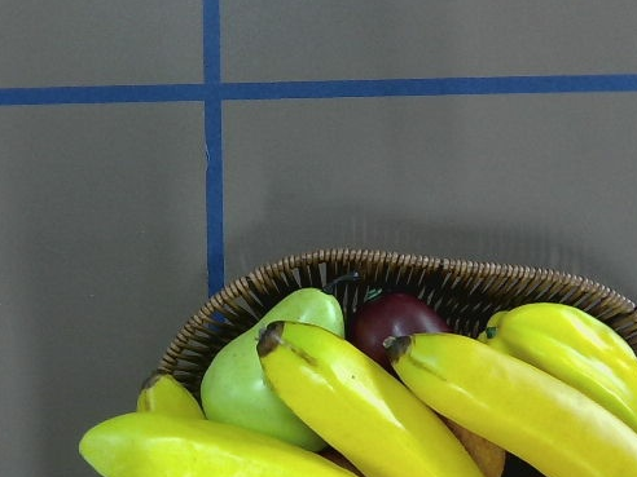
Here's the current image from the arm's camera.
Q: Estimate how far from the lens the surface at (466,415) is. Give it in centimeters. A rough figure will do. Reply in plain English.
A: About 27 cm from the camera.
Q: distance camera the surface at (136,25)
Give it in centimeters. A rough figure will do. Reply in plain English.
A: 35 cm, roughly.
Q: What's the camera depth reading for the surface at (141,290)? Give it in centimeters. A rough figure will do. Reply in plain English.
A: The depth is 36 cm.
Q: camera to the surface at (291,462) distance pls
Give it in centimeters. A rough figure will do. Reply in plain English.
A: The surface at (291,462) sits about 26 cm away.
Q: How much distance separates the camera from the surface at (625,327)? Give it in centimeters. A rough figure will do. Reply in plain English.
A: It's 34 cm away.
Q: is the surface at (382,413) closer than 10 cm to the camera
Answer yes or no.
A: no
